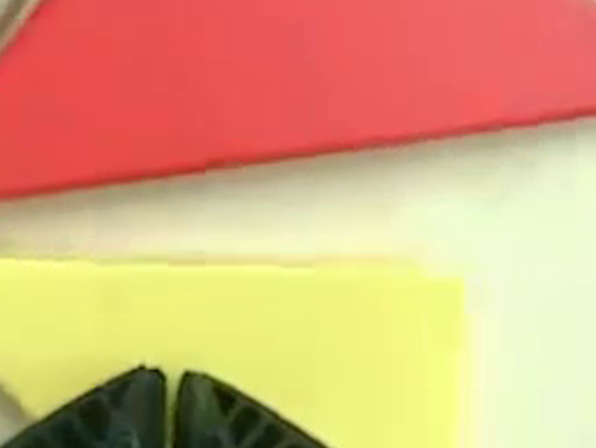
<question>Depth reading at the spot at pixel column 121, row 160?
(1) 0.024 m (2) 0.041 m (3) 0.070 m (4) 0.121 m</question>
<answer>(4) 0.121 m</answer>
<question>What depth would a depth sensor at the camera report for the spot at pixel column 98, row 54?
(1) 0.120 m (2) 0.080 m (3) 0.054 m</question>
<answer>(1) 0.120 m</answer>
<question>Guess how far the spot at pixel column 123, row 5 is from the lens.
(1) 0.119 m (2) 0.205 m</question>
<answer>(1) 0.119 m</answer>
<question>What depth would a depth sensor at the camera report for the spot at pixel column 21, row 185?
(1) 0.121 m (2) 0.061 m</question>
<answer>(1) 0.121 m</answer>
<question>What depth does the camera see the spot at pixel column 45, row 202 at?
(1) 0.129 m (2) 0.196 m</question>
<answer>(1) 0.129 m</answer>
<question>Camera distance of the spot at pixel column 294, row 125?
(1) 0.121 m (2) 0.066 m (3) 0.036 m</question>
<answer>(1) 0.121 m</answer>
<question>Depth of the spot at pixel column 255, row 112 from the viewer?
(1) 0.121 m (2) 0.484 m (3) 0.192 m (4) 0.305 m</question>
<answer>(1) 0.121 m</answer>
